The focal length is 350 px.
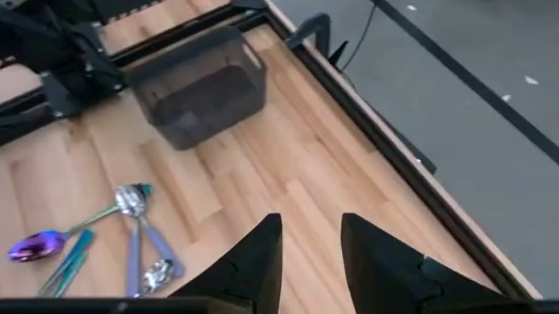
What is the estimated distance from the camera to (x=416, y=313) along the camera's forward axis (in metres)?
0.060

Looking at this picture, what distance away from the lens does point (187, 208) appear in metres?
0.519

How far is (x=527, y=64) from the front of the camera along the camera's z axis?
1666 millimetres

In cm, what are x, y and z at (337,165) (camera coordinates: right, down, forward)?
(9.0, 1.3, 54.0)

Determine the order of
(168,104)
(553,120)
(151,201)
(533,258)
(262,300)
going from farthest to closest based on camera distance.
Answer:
(553,120) → (533,258) → (168,104) → (151,201) → (262,300)

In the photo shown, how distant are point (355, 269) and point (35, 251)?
1.762 ft

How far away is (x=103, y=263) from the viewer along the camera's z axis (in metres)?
0.487

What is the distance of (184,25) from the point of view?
69.2cm

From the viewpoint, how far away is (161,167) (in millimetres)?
557

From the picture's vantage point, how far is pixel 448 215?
47.8 centimetres

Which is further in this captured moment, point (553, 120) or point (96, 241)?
point (553, 120)

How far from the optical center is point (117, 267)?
0.483m

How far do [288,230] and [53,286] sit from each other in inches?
13.06

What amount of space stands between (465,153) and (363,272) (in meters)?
1.568

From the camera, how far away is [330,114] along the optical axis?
586 millimetres

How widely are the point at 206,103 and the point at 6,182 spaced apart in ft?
1.140

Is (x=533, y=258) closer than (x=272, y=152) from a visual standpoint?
No

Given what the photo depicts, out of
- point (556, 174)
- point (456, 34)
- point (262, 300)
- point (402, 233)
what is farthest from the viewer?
point (456, 34)

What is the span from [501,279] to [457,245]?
0.064 m

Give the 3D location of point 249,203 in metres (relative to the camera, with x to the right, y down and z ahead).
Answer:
(-0.044, 0.069, 0.517)

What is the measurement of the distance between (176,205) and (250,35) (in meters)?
0.365

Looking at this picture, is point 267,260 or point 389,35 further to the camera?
point 389,35

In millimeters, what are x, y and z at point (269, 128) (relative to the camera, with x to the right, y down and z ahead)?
(-15, -47, 580)
